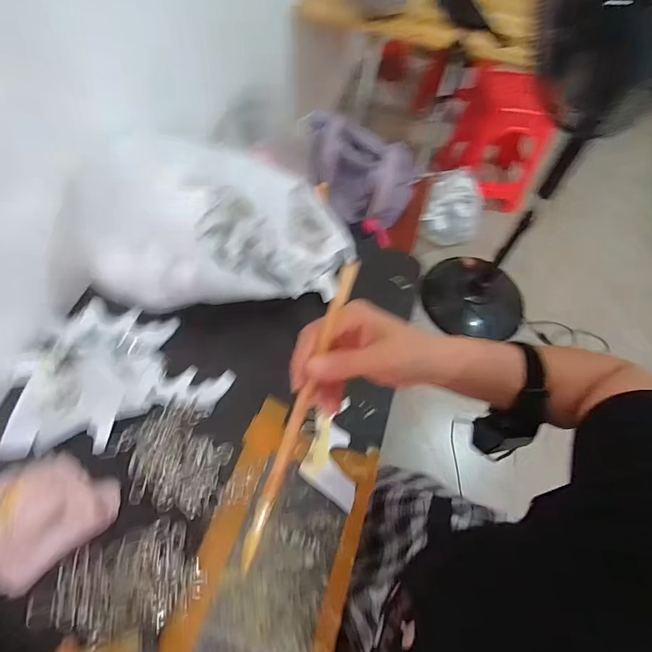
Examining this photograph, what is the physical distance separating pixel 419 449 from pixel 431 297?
2.140ft

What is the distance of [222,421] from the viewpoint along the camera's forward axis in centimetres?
72.4

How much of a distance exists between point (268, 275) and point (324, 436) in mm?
296

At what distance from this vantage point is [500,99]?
1557 mm

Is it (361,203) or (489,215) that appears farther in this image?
(489,215)

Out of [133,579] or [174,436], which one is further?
[174,436]

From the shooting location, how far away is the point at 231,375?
2.119ft

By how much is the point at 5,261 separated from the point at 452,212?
4.618 feet

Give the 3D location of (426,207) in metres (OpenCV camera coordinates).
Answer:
(0.402, -0.475, 1.533)

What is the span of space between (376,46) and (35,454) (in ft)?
5.873

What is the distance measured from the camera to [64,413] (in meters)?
0.577

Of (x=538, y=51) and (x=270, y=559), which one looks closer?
(x=270, y=559)

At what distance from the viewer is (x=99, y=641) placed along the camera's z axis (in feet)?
1.526

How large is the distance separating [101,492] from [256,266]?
410 millimetres

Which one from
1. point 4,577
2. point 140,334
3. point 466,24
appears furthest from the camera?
point 466,24

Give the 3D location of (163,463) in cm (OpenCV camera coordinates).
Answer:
(-24.4, 20.7, 57.4)

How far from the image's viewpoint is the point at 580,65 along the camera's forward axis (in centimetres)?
91.9

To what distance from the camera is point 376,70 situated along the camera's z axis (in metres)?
1.637

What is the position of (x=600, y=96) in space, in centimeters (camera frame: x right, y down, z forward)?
(65.4, -54.6, 91.0)

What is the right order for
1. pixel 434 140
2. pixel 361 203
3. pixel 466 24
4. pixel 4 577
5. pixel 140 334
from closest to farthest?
pixel 4 577 → pixel 140 334 → pixel 361 203 → pixel 466 24 → pixel 434 140

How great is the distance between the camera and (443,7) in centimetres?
134.4

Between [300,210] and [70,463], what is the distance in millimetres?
537

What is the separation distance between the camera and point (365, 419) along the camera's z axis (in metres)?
0.630
